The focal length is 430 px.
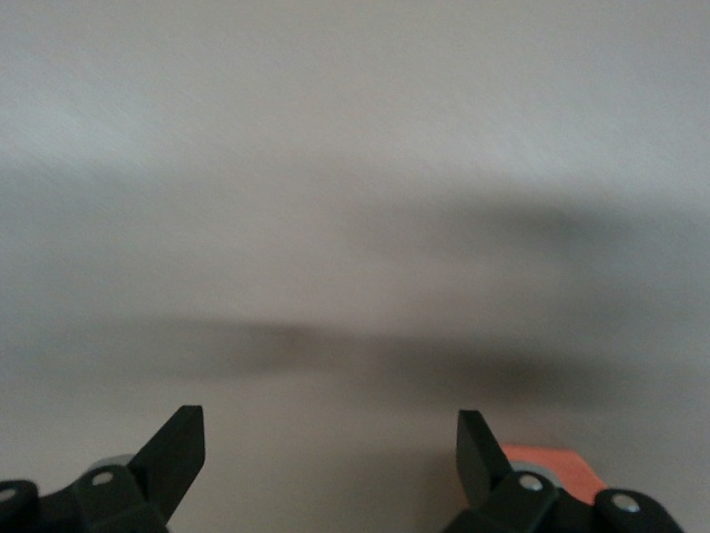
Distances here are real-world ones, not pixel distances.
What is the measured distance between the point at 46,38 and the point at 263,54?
103 mm

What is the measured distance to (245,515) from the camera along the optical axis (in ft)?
0.871

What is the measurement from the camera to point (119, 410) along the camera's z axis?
245 millimetres

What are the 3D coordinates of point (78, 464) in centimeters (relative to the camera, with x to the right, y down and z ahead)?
(-16.4, 11.3, 24.9)

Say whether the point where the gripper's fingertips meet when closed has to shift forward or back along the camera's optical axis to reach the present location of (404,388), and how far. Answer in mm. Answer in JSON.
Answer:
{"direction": "forward", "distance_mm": 93}

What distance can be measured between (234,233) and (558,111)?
0.617 feet

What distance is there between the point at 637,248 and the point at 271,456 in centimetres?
25.2

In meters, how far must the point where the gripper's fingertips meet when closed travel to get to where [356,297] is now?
0.093

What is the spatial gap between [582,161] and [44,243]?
295 mm

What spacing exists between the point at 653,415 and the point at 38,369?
1.228 feet

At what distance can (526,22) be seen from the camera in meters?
0.223

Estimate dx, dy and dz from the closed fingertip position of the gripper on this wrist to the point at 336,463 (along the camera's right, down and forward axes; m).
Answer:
(-0.003, 0.056, 0.100)

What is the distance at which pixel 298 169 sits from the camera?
227 millimetres

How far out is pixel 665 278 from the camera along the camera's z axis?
25.8 centimetres

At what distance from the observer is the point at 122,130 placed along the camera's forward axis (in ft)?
0.708

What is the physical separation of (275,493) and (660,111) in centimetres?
31.7

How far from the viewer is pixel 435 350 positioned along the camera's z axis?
0.254 metres

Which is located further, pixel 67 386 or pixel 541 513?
pixel 67 386

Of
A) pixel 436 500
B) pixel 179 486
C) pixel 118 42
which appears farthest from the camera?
pixel 436 500

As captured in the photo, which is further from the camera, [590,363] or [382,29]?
[590,363]

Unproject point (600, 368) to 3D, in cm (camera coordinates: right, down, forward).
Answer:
(15.1, 6.0, 26.6)

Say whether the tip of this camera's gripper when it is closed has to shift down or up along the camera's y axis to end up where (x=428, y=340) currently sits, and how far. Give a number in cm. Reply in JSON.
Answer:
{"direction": "up", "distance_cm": 2.2}

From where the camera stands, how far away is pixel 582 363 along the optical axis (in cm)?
26.4

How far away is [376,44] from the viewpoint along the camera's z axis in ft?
0.717

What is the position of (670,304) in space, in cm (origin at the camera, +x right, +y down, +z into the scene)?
(19.2, 2.1, 26.2)

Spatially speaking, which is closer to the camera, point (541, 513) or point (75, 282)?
point (541, 513)

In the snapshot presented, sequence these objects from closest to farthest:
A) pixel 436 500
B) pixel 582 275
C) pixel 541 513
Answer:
pixel 541 513, pixel 582 275, pixel 436 500
